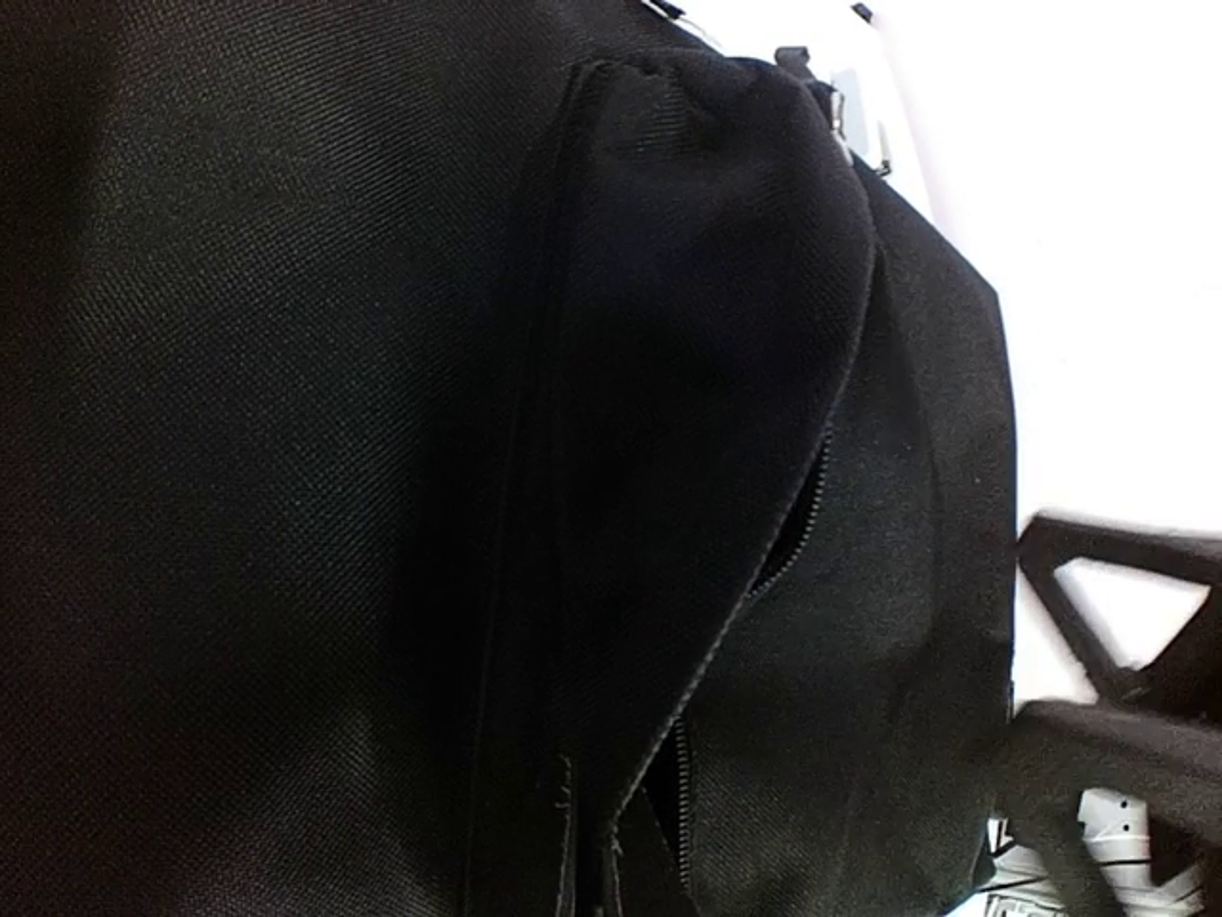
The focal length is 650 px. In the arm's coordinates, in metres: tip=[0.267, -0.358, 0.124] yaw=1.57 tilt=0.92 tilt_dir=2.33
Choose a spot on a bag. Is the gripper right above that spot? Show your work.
Bag: at (506, 447)
Where the gripper would land: (498, 737)
Offset right in the picture: about 0.003 m
Offset up in the picture: about 0.055 m
Picture right, in the arm's axes = (cos(yaw), sin(yaw)) = (cos(1.57), sin(1.57)) = (0.001, 1.000)
Picture up, in the arm's axes = (-sin(yaw), cos(yaw)) = (-1.000, 0.001)
Move = offset right * picture right + offset up * picture up = 0.003 * (0.001, 1.000) + 0.055 * (-1.000, 0.001) = (-0.055, 0.003) m
New position = tip + move = (0.267, -0.358) + (-0.055, 0.003) = (0.212, -0.355) m
Length of the move = sqrt((-0.055)^2 + 0.003^2) = 0.055 m
Lined up (within 0.02 m)? 0.055 >= 0.02, so no
